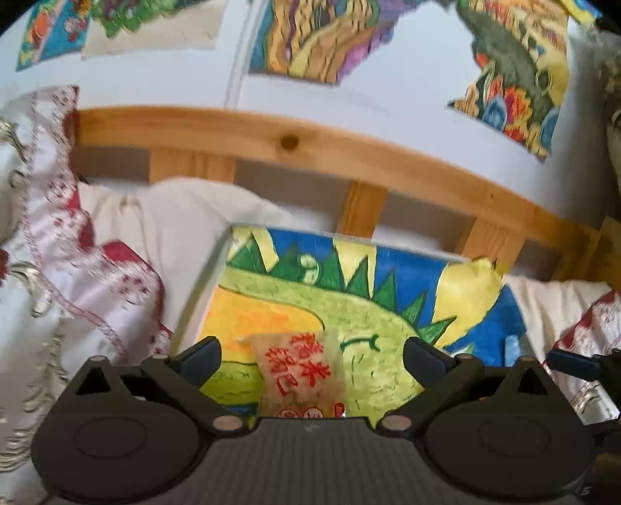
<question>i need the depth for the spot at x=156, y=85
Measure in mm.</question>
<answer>309 mm</answer>
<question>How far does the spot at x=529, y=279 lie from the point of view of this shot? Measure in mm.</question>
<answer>430 mm</answer>
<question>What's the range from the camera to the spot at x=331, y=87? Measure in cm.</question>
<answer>33.1 cm</answer>
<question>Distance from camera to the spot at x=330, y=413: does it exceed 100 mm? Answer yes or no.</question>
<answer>Yes</answer>
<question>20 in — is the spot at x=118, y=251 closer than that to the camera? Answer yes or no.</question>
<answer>Yes</answer>
